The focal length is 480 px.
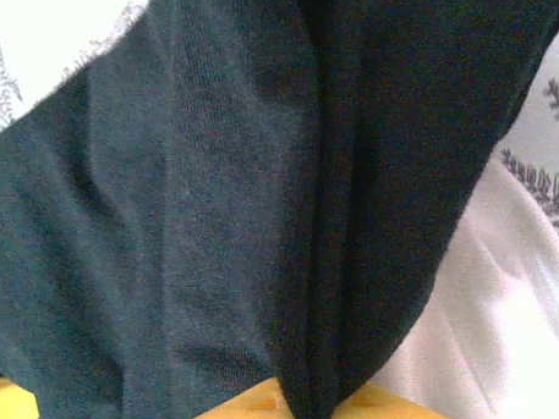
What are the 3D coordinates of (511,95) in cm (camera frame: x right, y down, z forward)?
(5.5, -2.7, 11.1)

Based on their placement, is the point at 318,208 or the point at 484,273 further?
the point at 484,273

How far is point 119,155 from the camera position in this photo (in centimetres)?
19.4

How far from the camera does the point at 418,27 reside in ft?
0.39

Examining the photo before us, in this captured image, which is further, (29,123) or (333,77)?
(29,123)

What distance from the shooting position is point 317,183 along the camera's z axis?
8.6cm

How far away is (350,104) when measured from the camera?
0.09 m

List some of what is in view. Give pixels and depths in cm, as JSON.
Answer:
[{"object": "black t-shirt", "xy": [218, 209], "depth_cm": 9.9}, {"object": "pale t-shirt", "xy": [524, 354], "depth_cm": 12.3}]

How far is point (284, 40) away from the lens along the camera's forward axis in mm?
87

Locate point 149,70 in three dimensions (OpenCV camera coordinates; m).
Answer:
(-0.050, -0.054, 0.189)

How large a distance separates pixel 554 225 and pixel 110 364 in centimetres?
17.3

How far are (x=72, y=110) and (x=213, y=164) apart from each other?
0.13 meters

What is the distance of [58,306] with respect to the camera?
19.9 cm

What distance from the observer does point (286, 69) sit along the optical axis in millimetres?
86

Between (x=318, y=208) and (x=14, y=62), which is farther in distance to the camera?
(x=14, y=62)

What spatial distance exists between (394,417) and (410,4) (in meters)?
0.10

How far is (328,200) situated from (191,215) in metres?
0.03

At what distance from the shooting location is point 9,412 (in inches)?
7.80
